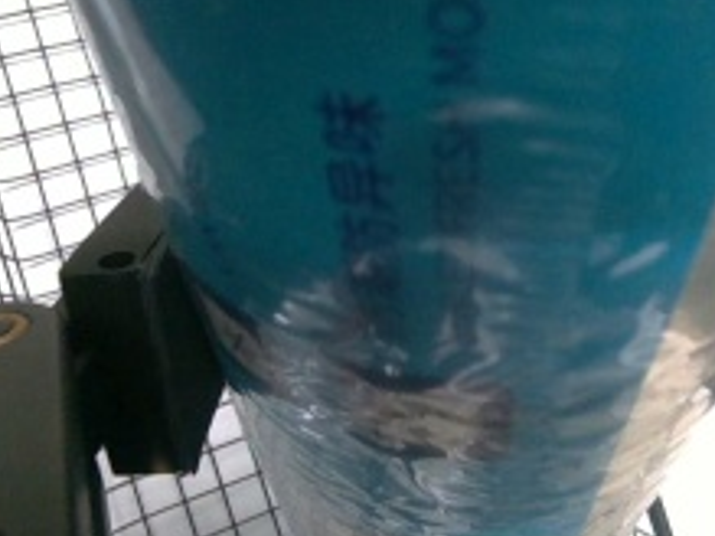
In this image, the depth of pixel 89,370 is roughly 3 inches.
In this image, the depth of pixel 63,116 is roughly 10 inches.
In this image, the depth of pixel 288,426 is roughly 3 inches.
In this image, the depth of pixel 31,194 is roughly 10 inches.
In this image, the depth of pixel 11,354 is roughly 3 inches.
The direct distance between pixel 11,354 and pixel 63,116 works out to 8 inches.
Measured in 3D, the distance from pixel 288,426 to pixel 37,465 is 1 inch.
